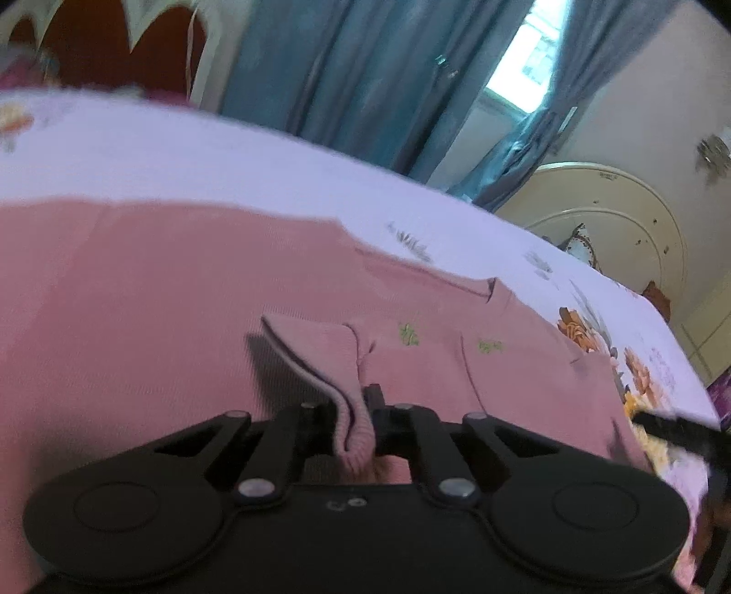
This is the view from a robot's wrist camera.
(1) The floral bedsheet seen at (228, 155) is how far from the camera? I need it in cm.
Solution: 30.9 cm or so.
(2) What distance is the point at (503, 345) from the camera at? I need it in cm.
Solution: Maybe 24.8 cm.
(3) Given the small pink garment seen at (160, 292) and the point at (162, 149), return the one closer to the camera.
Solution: The closer one is the small pink garment seen at (160, 292).
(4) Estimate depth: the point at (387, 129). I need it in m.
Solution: 1.135 m.
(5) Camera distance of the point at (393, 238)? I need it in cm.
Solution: I'd estimate 31.4 cm.
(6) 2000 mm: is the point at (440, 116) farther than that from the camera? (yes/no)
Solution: No
